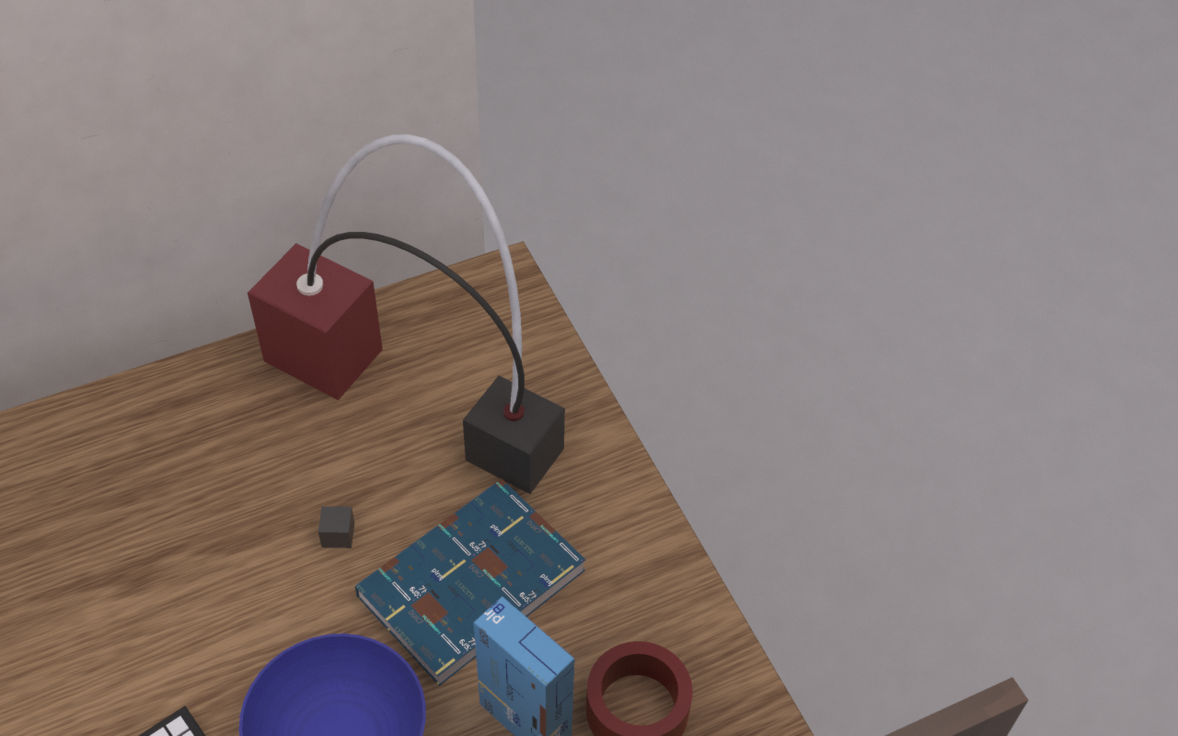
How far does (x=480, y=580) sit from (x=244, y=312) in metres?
0.644

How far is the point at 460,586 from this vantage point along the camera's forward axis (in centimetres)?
155.6

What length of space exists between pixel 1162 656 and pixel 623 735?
1174 millimetres

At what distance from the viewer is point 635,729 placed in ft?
4.718

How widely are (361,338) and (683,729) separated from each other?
577 mm

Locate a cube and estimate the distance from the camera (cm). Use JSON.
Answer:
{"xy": [336, 527], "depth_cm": 158.5}

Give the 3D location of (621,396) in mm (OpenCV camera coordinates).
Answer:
(55, 48, 2526)

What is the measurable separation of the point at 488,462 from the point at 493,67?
1.546 metres

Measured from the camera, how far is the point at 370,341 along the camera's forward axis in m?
1.731

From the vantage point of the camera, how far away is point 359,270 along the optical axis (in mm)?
2047

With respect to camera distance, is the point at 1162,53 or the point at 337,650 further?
the point at 1162,53

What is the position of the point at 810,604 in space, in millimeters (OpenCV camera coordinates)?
(341, 365, 2293)

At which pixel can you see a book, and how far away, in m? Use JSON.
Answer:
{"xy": [468, 578], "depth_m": 1.562}

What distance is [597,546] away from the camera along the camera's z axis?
161.6 cm

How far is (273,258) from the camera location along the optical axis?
6.420ft

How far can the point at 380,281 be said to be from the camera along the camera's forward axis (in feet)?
6.835

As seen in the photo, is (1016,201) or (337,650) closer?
(337,650)

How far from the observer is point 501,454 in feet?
5.327

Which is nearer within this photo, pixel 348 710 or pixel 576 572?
pixel 348 710
